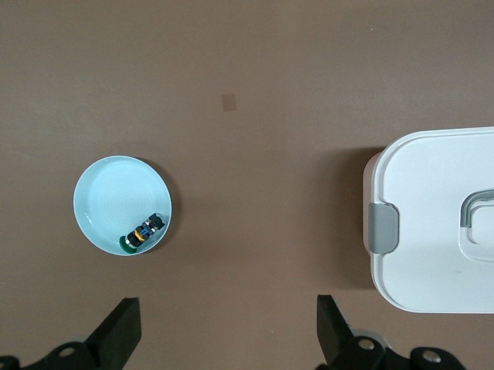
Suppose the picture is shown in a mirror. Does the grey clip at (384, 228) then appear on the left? yes
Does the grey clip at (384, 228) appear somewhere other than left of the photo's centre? yes
